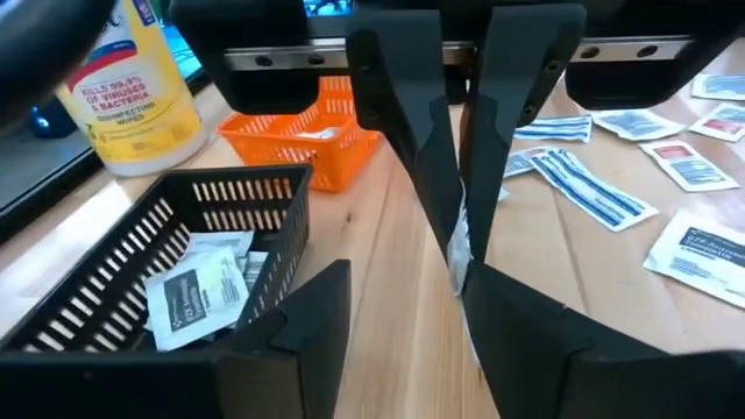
Query: Say the gripper slides left. Does it end up farther from the basket located at [262, 137]? Answer yes or no.
Result: no
Query: gripper needs to line up with the small white packet located at [637, 123] — move left or right?
Result: right
Query: In which vertical direction, as seen in the image, should the gripper move to get closer to the white strip packet located at [719, 123]?
Result: up
Query: As seen in the picture, which way should the gripper move horizontally to close the gap between itself and the white strip packet located at [719, 123]?
Result: right
Query: Does moving the gripper forward 30 cm result in the fingertips passing the white strip packet located at [719, 123]? Answer yes or no.
Result: yes
